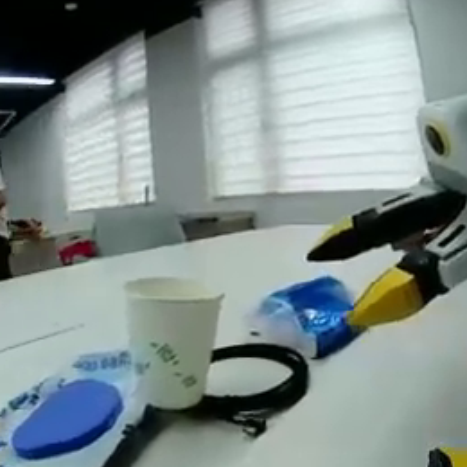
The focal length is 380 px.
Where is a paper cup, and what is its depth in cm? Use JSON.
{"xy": [175, 315], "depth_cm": 23.7}
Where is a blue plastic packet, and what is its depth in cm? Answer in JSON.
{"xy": [302, 317], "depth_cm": 40.1}
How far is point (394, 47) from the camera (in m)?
1.87
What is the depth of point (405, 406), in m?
0.26
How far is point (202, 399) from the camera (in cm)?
27.4
